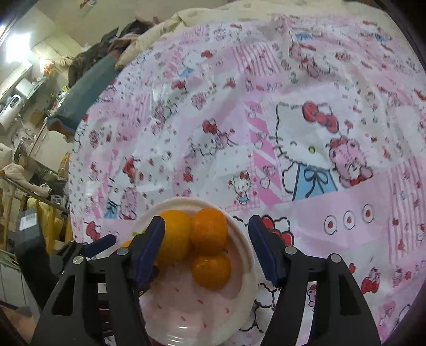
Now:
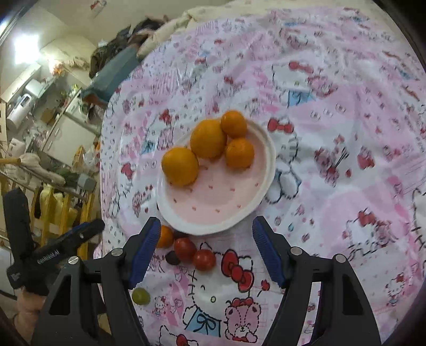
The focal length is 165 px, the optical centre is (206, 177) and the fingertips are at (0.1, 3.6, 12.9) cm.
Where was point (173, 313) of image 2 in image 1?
out of view
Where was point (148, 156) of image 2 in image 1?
[111, 223]
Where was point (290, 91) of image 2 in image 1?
[301, 166]
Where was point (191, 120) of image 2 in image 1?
[155, 189]
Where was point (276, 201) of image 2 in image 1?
[246, 330]
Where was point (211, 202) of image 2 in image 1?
[176, 306]
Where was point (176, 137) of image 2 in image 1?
[139, 209]
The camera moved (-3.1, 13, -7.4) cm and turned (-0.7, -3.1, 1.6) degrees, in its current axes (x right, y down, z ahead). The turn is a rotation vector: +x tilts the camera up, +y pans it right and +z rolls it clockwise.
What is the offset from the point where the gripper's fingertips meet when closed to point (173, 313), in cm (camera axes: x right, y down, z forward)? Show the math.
In image 1: out of view, so can't triangulate
Depth by eye ≈ 17.7 cm
Right of the camera ≈ -4.8 cm
Down from the camera ≈ 20.0 cm
Offset = (right, down, depth) - fingertips = (-4.8, 20.0, 17.7) - (0.1, 3.6, 12.9) = (-4.9, 16.4, 4.8) cm
Between the fingers? no
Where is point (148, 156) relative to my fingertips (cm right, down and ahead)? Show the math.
In image 1: (111, 223)
Lens distortion: too large to triangulate
Depth by eye ≈ 34.0 cm
Right of the camera ≈ -12.6 cm
Down from the camera ≈ -4.5 cm
Offset = (right, down, depth) - fingertips = (-12.6, -4.5, 34.0) - (0.1, 3.6, 12.9) = (-12.7, -8.1, 21.1) cm
Between the fingers? no
